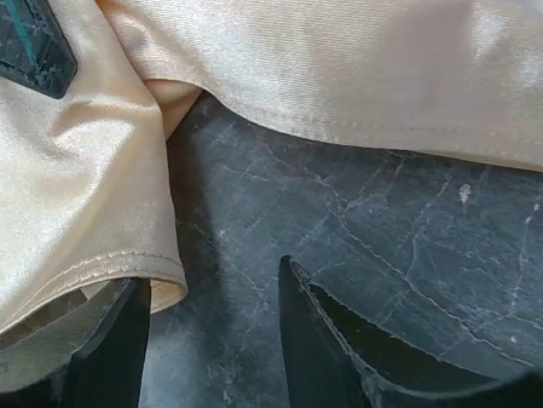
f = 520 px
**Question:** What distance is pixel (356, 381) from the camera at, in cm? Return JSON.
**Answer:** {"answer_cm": 6.9}

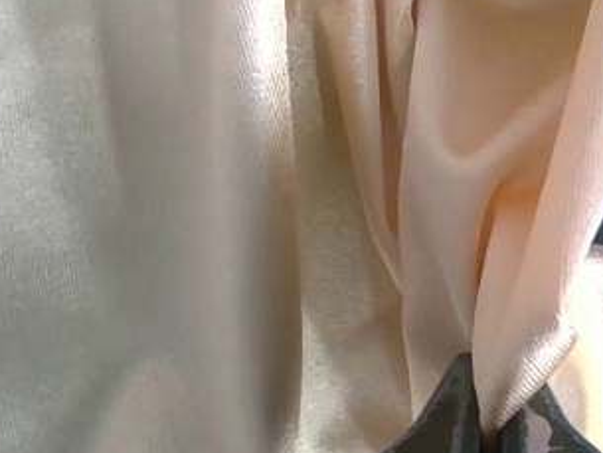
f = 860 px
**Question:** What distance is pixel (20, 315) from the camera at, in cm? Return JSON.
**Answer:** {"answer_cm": 13.6}

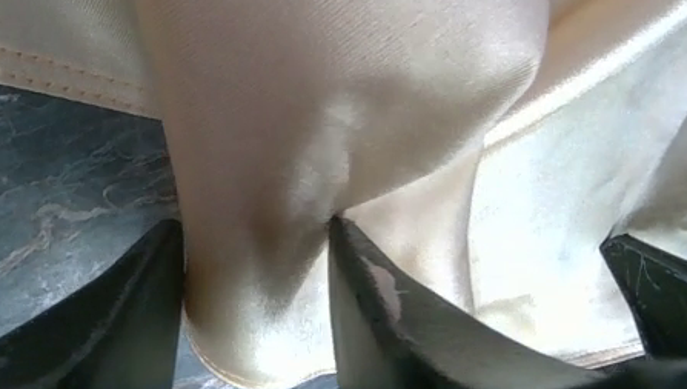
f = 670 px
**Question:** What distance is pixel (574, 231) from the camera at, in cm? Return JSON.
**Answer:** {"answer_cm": 26.1}

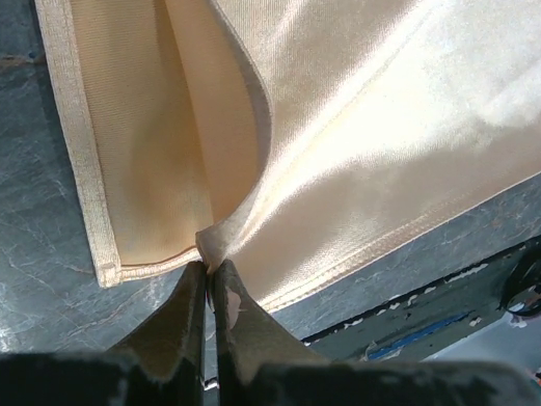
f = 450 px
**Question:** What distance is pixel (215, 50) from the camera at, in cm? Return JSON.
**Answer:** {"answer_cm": 13.0}

